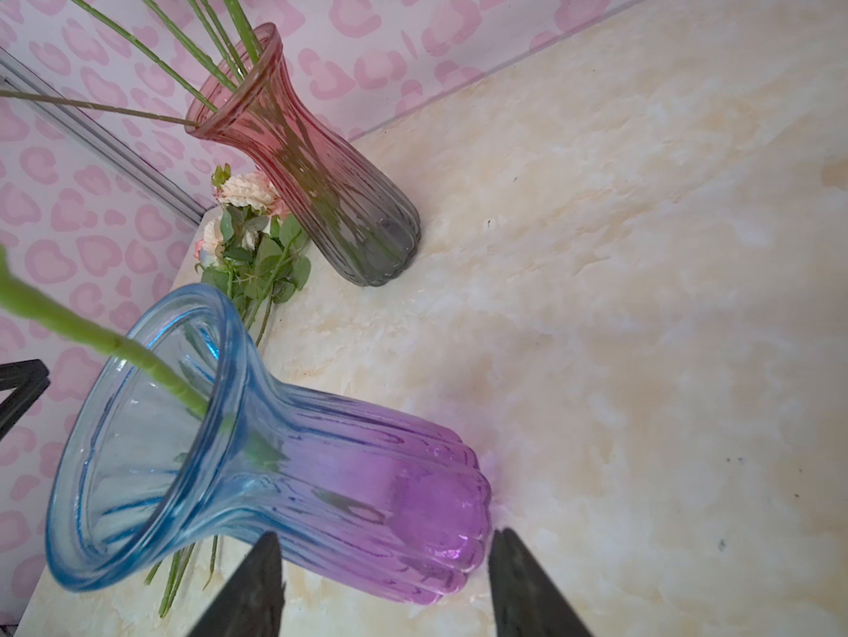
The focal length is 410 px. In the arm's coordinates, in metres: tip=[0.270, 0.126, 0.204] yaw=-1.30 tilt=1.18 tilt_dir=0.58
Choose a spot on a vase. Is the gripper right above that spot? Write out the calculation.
Vase: at (323, 468)
Where the gripper would land: (584, 592)
Error right in the picture ≈ -0.060 m
Error up in the picture ≈ 0.038 m
Picture right, in the arm's axes = (cos(yaw), sin(yaw)) = (cos(-1.30), sin(-1.30)) = (0.267, -0.964)
Picture up, in the arm's axes = (-sin(yaw), cos(yaw)) = (0.964, 0.267)
Move = error right * picture right + error up * picture up = -0.060 * (0.267, -0.964) + 0.038 * (0.964, 0.267) = (0.021, 0.068) m
Goal = tip + move = (0.270, 0.126) + (0.021, 0.068) = (0.291, 0.194) m
Distance to move = sqrt(0.021^2 + 0.068^2) = 0.071 m
Lined up (within 0.02 m)? 0.071 >= 0.02, so no
